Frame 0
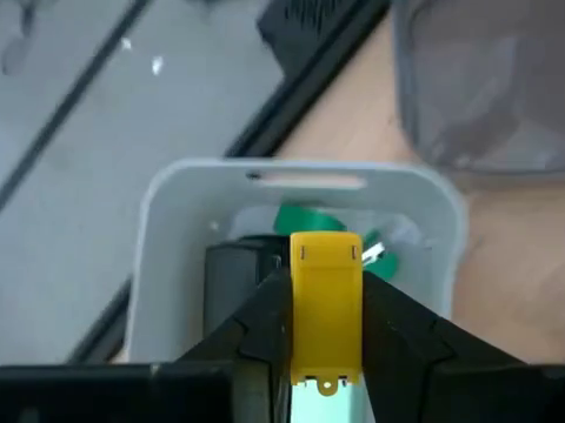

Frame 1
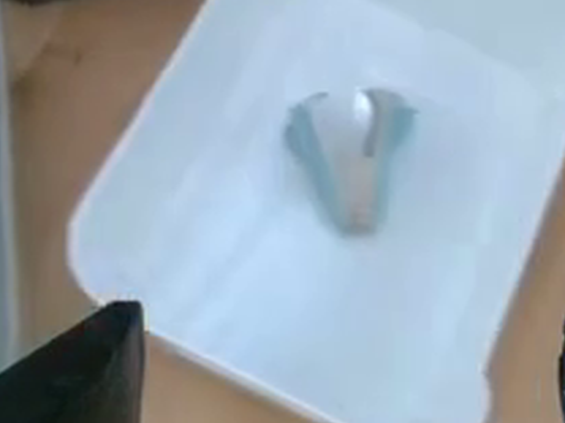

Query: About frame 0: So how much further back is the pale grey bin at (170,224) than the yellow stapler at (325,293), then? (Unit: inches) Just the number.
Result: 4.1
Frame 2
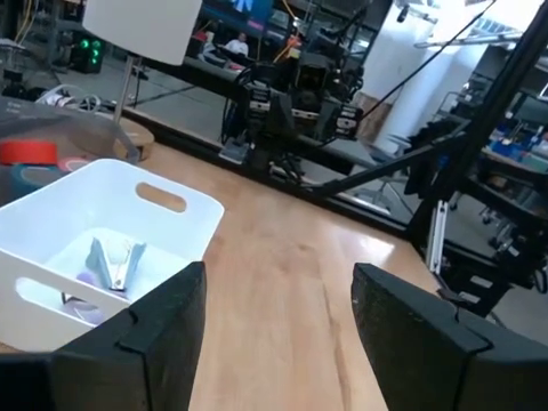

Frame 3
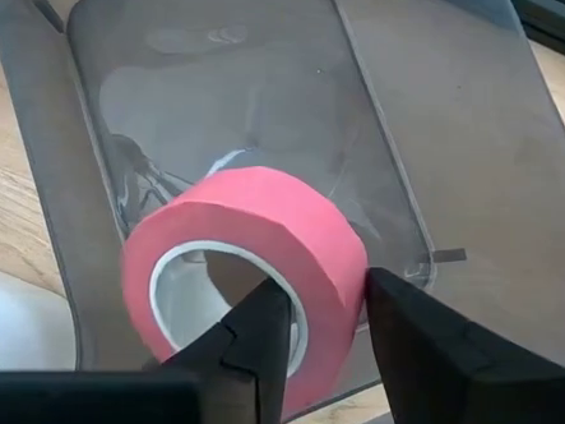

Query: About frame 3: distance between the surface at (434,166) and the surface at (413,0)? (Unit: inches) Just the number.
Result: 3.3
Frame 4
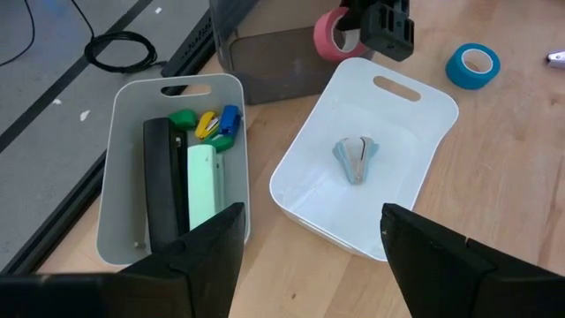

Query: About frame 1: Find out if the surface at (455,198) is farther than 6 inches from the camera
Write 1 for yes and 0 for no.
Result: 1
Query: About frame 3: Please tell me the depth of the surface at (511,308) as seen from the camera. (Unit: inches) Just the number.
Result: 7.1
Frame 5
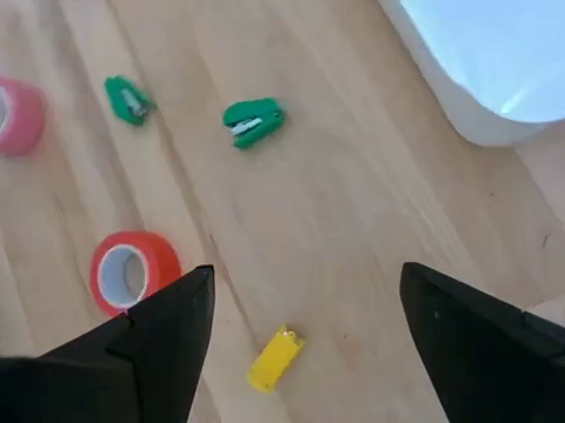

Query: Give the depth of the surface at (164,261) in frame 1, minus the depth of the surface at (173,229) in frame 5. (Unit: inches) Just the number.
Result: 2.9
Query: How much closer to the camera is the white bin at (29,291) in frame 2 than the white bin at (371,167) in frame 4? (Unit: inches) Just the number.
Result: 5.1
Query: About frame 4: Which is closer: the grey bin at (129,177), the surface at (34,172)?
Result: grey bin at (129,177)
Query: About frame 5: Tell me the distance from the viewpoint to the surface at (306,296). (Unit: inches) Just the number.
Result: 9.5
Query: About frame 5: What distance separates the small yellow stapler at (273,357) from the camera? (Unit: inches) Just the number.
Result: 8.9
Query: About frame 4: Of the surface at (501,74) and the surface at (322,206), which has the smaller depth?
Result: surface at (322,206)
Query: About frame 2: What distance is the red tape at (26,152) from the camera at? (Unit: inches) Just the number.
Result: 15.5
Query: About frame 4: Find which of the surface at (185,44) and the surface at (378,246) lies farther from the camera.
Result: surface at (185,44)
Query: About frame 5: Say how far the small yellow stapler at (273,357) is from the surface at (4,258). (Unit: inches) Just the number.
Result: 10.3
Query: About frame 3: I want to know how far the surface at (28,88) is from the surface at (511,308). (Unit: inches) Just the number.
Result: 9.0
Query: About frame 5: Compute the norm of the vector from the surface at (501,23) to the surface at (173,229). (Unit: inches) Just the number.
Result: 9.5
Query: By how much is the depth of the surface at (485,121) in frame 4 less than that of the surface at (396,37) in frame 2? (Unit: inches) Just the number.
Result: 135.7
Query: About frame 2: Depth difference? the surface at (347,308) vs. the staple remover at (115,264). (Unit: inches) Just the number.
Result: 5.6
